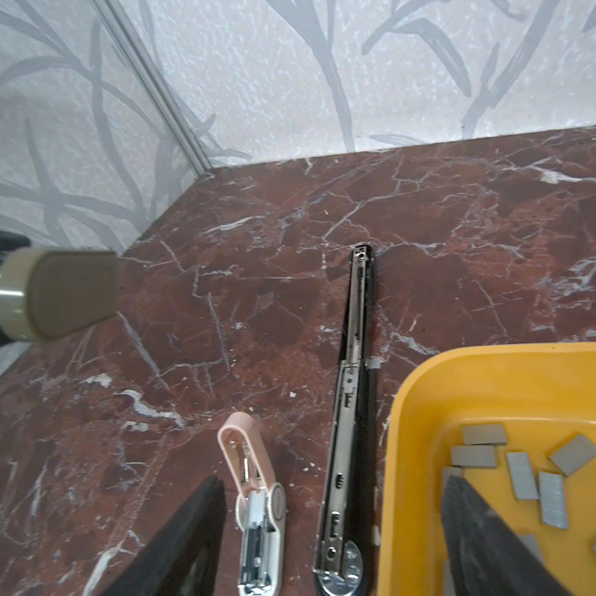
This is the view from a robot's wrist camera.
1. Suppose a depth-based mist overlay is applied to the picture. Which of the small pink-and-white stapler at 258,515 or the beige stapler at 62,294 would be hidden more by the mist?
The small pink-and-white stapler
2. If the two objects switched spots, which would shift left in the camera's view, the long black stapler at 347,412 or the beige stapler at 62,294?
The long black stapler
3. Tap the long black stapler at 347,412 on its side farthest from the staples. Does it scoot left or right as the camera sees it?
Right
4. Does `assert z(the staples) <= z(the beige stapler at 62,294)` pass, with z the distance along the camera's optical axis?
No
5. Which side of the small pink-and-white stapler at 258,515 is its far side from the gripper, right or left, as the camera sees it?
Left
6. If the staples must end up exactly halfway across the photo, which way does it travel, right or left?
Left
